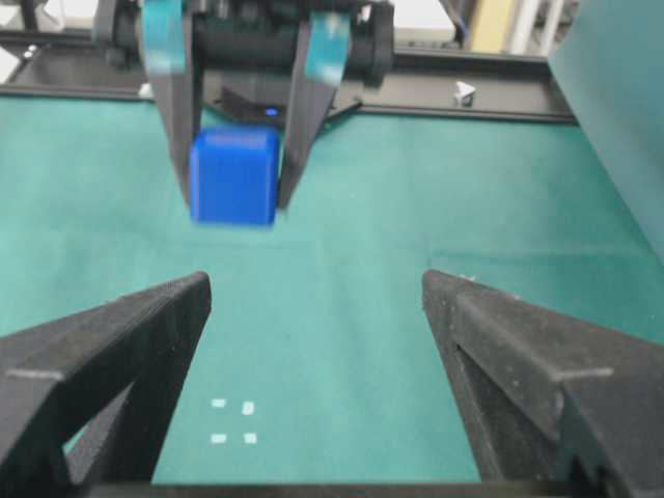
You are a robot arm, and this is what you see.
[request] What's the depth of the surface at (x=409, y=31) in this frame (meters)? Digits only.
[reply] 0.977
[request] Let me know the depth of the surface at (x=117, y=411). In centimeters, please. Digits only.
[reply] 12.2
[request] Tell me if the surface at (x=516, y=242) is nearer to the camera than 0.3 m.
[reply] no
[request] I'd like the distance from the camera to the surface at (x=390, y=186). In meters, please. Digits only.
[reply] 0.661
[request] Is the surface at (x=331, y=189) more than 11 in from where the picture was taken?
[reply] yes
